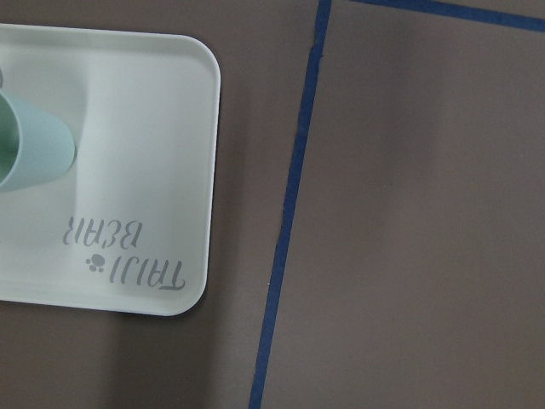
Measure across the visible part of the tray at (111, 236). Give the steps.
True size: about 22.6 cm
Edge pixels: (94, 308), (111, 31)
Apparent size = sqrt((111 - 94)^2 + (308 - 31)^2) = 278 px
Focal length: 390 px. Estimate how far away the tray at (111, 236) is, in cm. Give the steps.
Distance from the camera = focal length * true size / apparent size = 390 * 22.6 / 278 = 31.7 cm
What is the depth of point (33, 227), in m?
0.329
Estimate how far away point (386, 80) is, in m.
0.314
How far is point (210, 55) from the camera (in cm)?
31.2
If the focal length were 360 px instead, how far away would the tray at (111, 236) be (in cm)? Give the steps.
Distance from the camera = focal length * true size / apparent size = 360 * 22.6 / 278 = 29.3 cm
